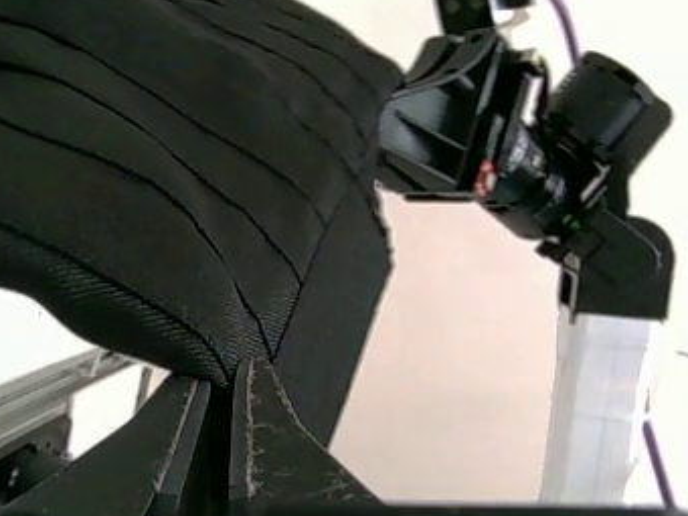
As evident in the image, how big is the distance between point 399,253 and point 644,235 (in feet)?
1.232

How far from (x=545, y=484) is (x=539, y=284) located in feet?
1.106

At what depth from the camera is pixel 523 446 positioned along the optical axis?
868 millimetres

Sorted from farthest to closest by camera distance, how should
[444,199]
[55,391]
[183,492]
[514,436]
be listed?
[514,436], [55,391], [444,199], [183,492]

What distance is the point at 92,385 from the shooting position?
75.9 cm

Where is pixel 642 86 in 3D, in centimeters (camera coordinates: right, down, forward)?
(19.0, -11.0, 53.6)

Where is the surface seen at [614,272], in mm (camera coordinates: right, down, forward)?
(170, 10, 525)

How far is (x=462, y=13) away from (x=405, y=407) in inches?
19.00

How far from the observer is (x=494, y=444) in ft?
2.855

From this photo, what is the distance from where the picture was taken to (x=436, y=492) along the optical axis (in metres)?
0.878

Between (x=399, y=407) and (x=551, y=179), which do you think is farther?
(x=399, y=407)

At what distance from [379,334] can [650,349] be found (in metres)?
0.384

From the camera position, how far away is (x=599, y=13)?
2.837 ft

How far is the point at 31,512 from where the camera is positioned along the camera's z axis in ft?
0.240

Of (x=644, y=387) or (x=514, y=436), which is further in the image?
(x=514, y=436)

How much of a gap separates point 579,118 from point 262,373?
444mm

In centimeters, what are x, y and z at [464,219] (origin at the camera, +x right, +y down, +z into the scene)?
(12.6, -4.0, 87.0)

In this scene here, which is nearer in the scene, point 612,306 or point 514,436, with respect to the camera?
point 612,306

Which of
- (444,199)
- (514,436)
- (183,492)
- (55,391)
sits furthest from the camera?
(514,436)

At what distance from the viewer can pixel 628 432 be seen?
0.538 meters

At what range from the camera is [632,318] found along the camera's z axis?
0.529 m

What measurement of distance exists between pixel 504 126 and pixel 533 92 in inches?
2.05

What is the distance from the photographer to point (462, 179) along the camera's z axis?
0.460 meters
